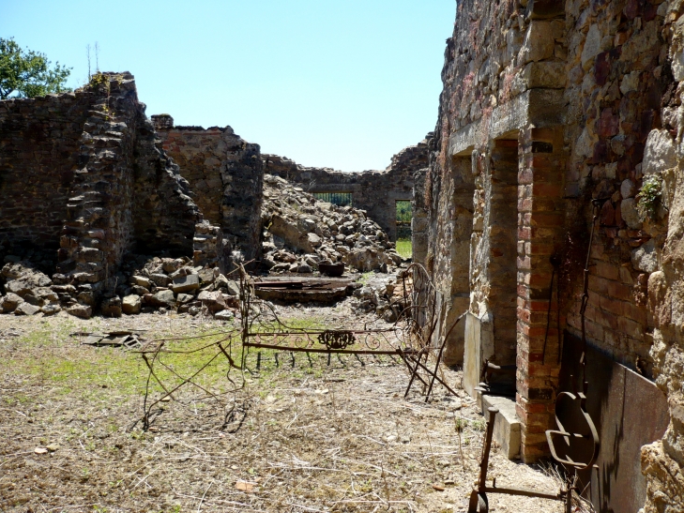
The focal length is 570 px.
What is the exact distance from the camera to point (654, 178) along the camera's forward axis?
2.60 metres

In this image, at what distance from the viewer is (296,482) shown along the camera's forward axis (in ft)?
12.8

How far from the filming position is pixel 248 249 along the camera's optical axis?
1456 centimetres

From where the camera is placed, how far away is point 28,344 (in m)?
7.70

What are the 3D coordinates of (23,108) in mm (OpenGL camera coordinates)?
(-6615, 3083, -11940)

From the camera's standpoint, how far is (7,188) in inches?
466

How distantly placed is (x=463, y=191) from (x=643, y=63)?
3.67m

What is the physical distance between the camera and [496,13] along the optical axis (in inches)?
197

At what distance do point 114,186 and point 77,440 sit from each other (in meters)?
7.12

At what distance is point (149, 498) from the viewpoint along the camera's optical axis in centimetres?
368

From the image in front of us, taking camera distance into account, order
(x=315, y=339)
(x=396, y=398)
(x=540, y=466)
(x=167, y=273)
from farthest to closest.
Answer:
(x=167, y=273), (x=315, y=339), (x=396, y=398), (x=540, y=466)

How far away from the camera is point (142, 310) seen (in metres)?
10.1

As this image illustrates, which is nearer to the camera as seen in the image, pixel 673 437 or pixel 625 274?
pixel 673 437

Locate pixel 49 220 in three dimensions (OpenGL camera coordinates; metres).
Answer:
(-6.01, 0.73, -11.78)

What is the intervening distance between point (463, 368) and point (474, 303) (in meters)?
0.75

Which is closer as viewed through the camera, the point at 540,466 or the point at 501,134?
the point at 540,466

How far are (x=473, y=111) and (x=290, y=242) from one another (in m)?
11.6

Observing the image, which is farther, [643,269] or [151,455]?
[151,455]

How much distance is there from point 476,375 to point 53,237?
31.7 feet

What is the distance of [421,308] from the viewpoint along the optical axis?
26.7ft

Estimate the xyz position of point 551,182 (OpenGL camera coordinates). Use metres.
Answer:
(1.43, 0.51, -3.92)

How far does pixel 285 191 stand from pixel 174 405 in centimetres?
1508

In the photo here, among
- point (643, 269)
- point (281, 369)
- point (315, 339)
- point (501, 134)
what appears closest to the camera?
point (643, 269)
